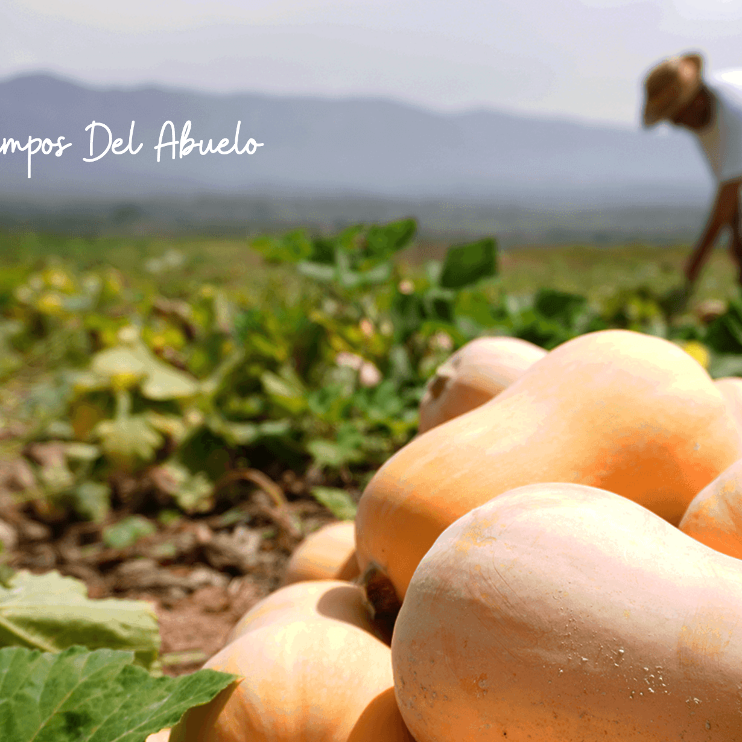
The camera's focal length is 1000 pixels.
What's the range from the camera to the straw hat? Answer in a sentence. The depth is 11.8 feet.
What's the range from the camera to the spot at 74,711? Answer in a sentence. The depth is 4.4 feet.
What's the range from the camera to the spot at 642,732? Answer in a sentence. The depth is 4.0 feet.
